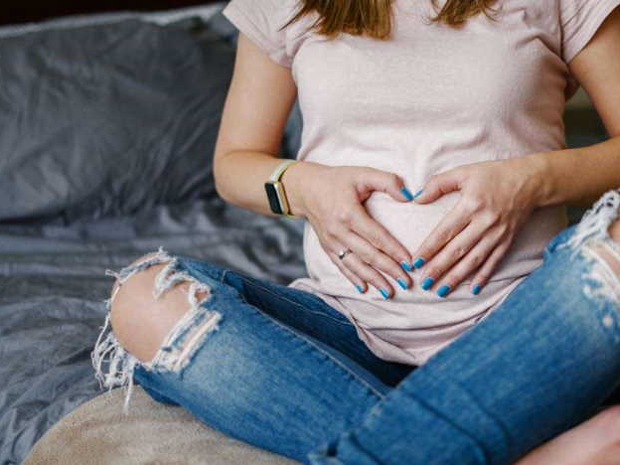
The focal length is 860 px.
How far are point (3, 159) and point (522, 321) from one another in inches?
48.8

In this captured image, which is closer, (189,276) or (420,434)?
(420,434)

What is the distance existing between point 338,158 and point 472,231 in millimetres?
225

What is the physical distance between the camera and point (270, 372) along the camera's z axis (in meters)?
0.84

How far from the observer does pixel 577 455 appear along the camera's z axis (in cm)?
75

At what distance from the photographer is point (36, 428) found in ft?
3.33

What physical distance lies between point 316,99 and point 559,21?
310 millimetres

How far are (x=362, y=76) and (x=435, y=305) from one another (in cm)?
29

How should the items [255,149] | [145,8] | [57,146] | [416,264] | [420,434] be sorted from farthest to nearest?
[145,8] > [57,146] > [255,149] > [416,264] > [420,434]

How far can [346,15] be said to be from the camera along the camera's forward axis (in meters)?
1.08

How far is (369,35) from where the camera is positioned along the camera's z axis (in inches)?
41.7

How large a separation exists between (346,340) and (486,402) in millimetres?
281

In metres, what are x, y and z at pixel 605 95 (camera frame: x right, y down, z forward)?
(0.36, -0.17, 1.05)

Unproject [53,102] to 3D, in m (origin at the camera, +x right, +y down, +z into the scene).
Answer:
(-0.52, -0.26, 1.75)

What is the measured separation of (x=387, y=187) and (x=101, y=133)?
0.96 meters

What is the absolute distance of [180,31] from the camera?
1.98 metres

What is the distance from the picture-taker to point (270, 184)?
107 cm

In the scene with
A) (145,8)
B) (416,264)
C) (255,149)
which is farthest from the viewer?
(145,8)

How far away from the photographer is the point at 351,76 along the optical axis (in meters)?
1.04

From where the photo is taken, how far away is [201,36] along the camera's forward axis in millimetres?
2062

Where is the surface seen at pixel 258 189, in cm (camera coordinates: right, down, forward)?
(-7, -6, 111)

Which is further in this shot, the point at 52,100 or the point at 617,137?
the point at 52,100
